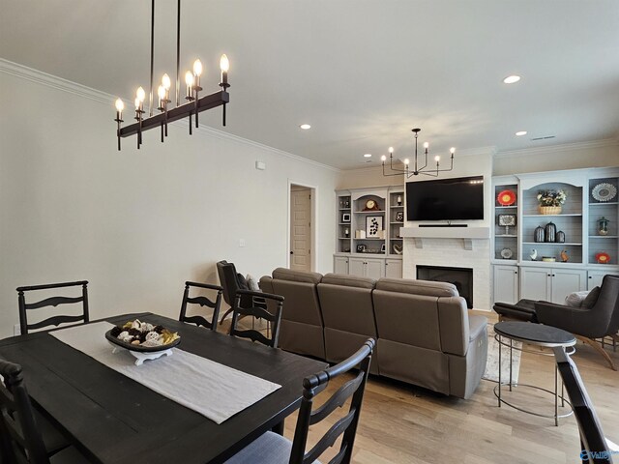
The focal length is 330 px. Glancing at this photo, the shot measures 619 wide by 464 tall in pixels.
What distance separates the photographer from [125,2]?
6.93 ft

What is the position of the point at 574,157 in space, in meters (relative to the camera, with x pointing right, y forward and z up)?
(4.40, 5.52, 1.25)

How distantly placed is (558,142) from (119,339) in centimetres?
656

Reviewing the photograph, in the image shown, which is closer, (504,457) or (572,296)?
(504,457)

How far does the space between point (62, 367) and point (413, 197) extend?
5.98m

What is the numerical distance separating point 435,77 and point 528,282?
4.05 m

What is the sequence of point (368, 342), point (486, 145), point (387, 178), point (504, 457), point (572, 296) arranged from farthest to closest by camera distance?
point (387, 178), point (486, 145), point (572, 296), point (504, 457), point (368, 342)

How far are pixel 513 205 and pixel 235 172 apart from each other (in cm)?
479

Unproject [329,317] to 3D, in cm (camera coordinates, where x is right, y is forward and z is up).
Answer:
(18, 304, -78)

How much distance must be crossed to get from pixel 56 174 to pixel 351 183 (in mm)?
5762

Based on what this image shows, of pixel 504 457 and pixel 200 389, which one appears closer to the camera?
pixel 200 389

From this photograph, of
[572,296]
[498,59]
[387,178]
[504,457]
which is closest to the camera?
[504,457]

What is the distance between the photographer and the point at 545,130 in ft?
15.6

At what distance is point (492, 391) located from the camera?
2.87m

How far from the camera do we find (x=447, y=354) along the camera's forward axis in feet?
8.36

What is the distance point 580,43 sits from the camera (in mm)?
2561

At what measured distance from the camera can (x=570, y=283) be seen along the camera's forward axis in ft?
16.8

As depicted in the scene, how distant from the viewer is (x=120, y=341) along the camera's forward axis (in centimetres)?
162

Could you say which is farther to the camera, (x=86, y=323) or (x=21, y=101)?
(x=21, y=101)

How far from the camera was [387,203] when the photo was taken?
7090 millimetres

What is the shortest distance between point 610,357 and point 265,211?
4.85 meters

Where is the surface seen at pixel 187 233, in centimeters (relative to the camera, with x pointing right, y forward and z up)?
(-163, 443, -2)

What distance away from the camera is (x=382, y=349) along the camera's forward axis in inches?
111
